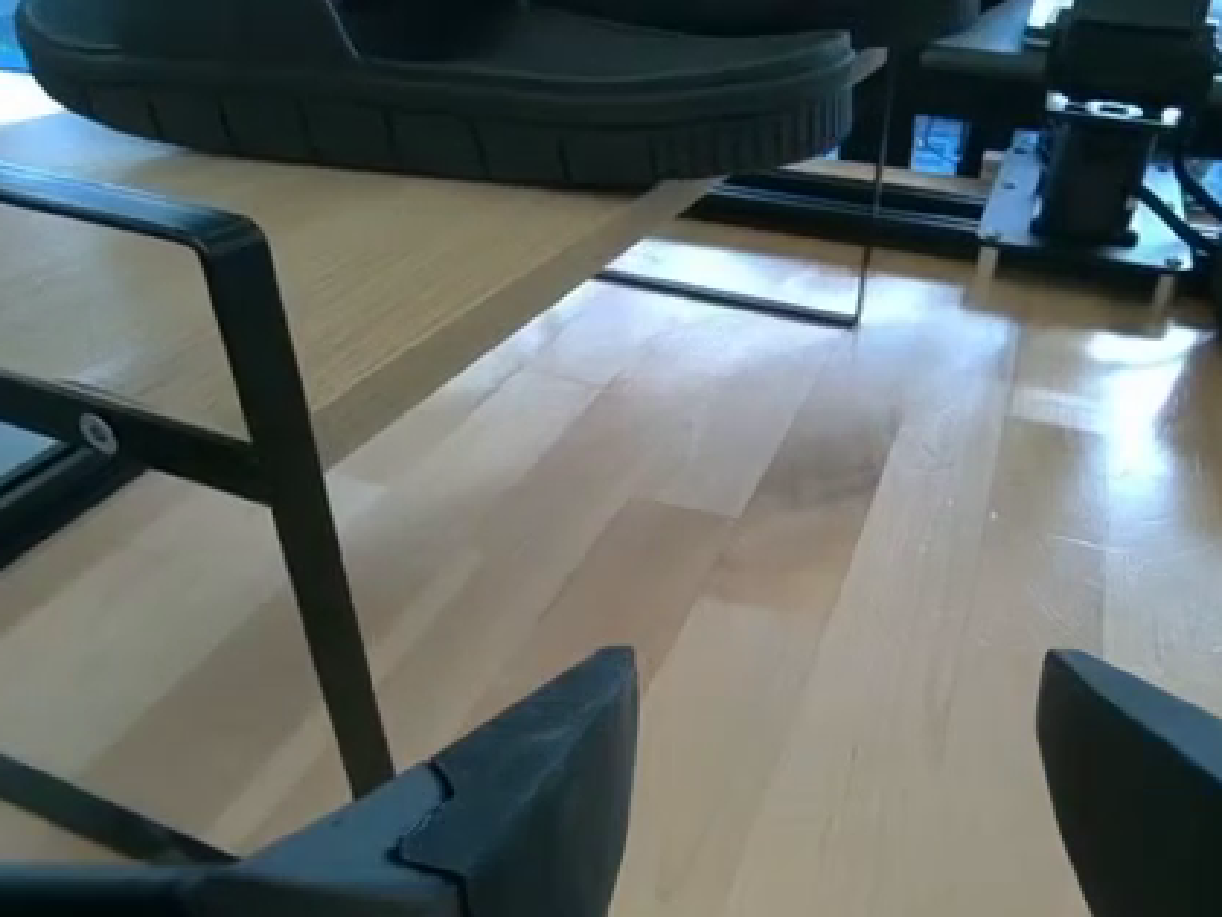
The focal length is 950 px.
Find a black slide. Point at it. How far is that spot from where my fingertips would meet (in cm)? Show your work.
Where the fingertips would meet: pixel (820, 695), depth ≈ 11.0 cm
Black slide: pixel (429, 85), depth ≈ 25.1 cm
Forward = object depth − fingertip depth = 25.1 − 11.0 = 14.1 cm
Right of the fingertips ≈ -9.2 cm
Down from the fingertips ≈ -13.8 cm
Total distance = √(forward² + right² + down²) = √(14.1² + (-9.2)² + (-13.8)²) = 21.8 cm
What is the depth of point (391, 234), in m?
0.231
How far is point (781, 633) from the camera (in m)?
0.326
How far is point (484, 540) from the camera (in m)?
0.361
